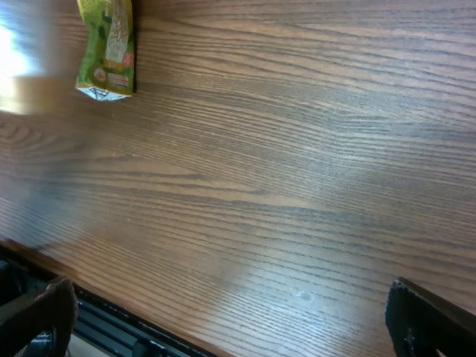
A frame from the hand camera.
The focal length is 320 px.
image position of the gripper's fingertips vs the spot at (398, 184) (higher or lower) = lower
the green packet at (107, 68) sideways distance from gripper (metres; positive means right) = -0.136
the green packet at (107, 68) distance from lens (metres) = 0.355
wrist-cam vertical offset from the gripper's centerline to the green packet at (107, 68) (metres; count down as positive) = -0.033
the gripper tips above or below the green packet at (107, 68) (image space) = below
